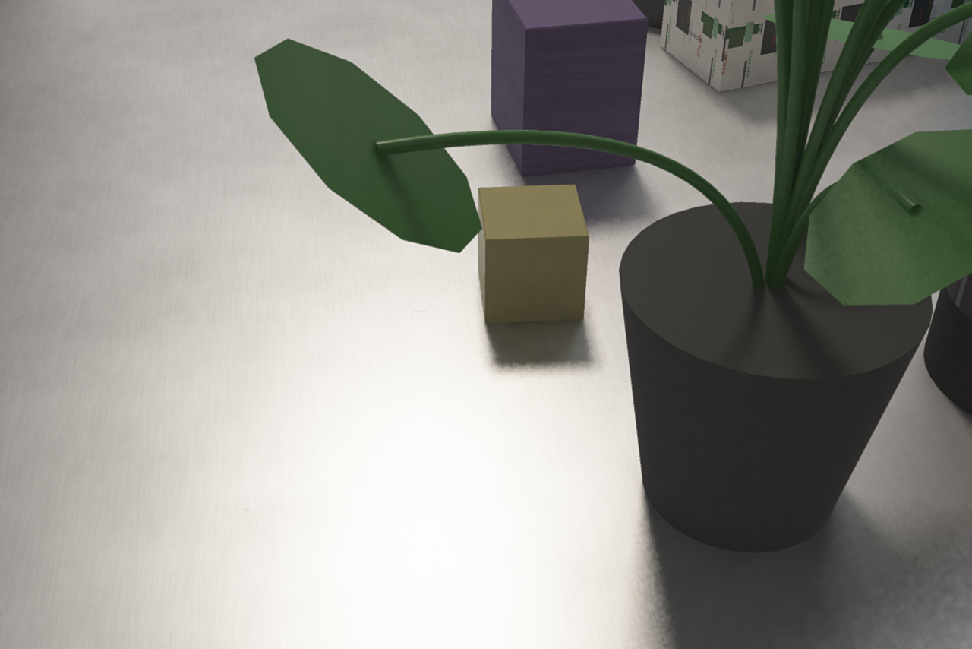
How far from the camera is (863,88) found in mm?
348

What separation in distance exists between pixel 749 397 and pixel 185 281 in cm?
29.5

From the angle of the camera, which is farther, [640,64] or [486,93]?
[486,93]

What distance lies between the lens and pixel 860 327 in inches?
15.15

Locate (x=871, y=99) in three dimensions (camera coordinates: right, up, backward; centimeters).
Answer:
(22.9, 13.4, -72.0)

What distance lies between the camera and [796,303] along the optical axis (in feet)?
1.296

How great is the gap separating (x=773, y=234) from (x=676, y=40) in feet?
1.299

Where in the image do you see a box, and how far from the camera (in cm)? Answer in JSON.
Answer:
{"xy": [567, 77], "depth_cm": 61.4}

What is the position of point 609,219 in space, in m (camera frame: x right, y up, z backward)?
(0.062, 0.053, -0.611)

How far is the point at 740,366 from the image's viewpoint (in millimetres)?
368

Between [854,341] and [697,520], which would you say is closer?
[854,341]

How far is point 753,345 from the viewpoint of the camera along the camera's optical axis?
377 millimetres

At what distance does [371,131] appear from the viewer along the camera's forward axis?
0.327 meters

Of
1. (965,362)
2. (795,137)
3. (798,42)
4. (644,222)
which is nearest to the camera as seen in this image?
(798,42)

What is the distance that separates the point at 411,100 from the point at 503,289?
22.6 centimetres

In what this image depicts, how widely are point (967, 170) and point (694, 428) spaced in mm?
119

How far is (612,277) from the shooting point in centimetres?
57.0

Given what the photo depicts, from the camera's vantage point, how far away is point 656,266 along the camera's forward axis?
0.412 m
